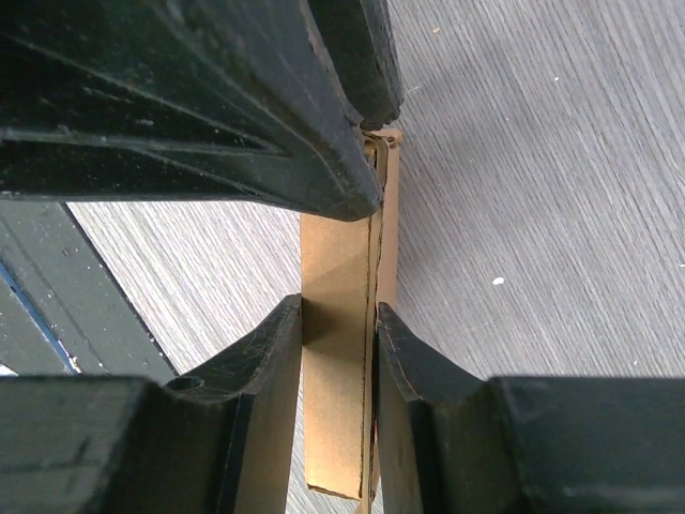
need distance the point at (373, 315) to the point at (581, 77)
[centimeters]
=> 14.5 centimeters
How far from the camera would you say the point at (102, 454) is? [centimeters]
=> 3.1 centimeters
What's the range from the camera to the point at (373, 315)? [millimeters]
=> 128 millimeters
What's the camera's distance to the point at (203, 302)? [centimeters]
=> 23.8 centimeters
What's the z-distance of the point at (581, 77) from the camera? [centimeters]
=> 18.2 centimeters
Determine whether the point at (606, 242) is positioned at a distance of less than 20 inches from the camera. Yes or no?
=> yes
